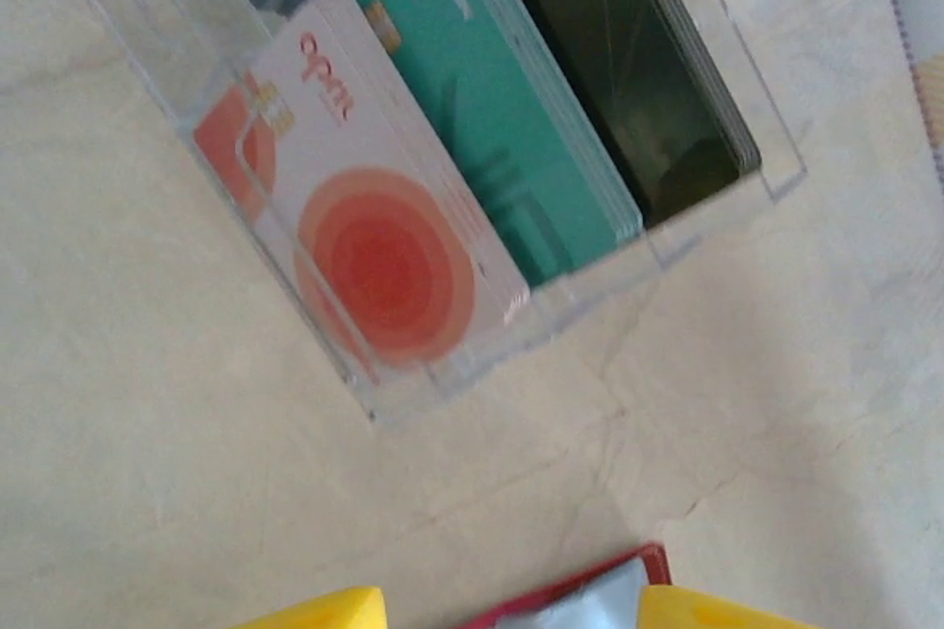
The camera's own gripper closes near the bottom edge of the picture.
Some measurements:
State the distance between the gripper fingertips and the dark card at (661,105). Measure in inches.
4.8 inches
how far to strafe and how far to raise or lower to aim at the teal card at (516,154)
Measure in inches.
0.1 inches to the right, then 2.2 inches up
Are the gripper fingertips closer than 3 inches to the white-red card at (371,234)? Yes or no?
No
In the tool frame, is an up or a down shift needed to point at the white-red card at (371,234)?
Up
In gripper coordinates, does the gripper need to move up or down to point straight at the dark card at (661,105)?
Up
